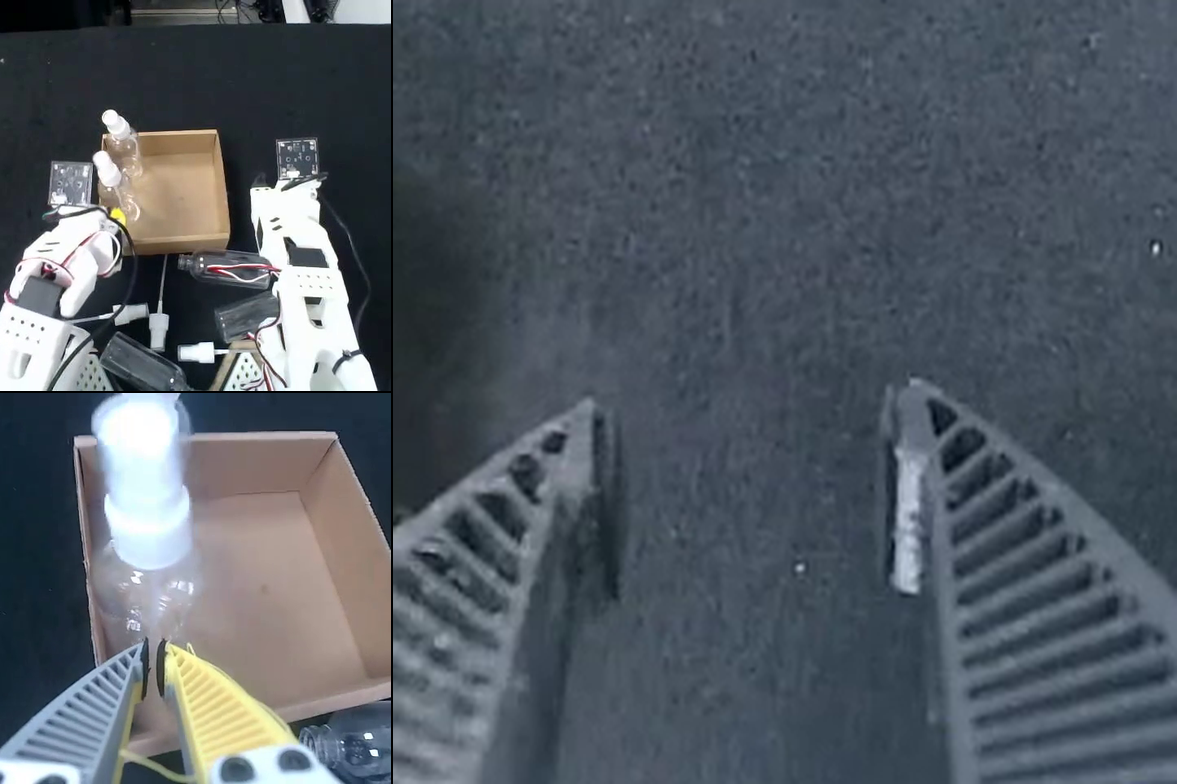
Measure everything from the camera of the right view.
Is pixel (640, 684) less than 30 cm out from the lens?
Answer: Yes
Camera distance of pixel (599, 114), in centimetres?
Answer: ~21.5 cm
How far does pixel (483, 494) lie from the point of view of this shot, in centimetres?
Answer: ~11.6 cm
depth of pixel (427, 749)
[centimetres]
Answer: ~9.1 cm
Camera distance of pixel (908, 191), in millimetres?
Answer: ~215 mm
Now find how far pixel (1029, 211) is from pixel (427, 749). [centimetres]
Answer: ~14.9 cm
